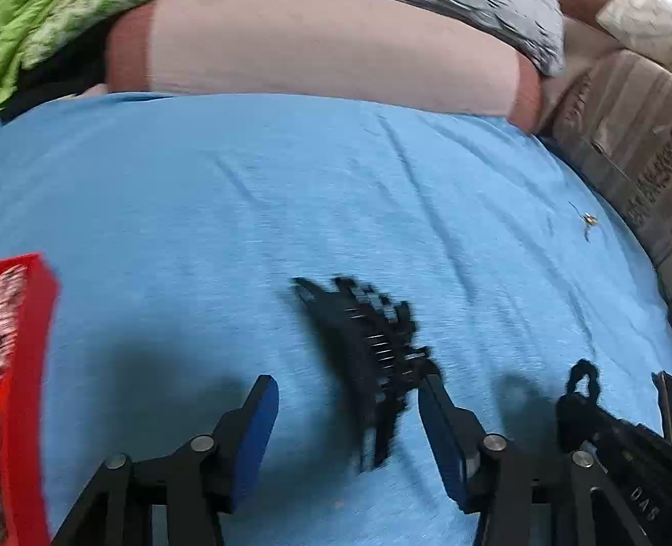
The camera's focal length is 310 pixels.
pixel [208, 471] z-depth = 0.064 m.
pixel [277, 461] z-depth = 0.127 m.
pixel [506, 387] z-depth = 0.173 m.
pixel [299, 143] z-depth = 0.293 m.
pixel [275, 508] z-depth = 0.112 m.
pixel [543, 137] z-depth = 0.521 m.
